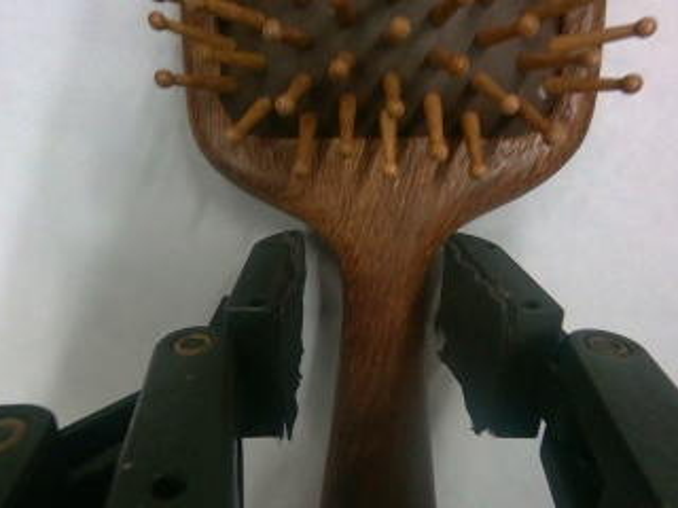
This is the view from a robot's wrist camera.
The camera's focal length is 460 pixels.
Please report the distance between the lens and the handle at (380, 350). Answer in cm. 8.5 cm.
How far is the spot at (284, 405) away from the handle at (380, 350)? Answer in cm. 2.1 cm.
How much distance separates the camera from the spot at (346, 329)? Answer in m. 0.086 m.
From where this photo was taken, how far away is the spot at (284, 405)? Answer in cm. 7.4 cm.
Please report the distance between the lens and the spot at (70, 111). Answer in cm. 10.8 cm.
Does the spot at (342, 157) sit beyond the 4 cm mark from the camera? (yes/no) Yes.
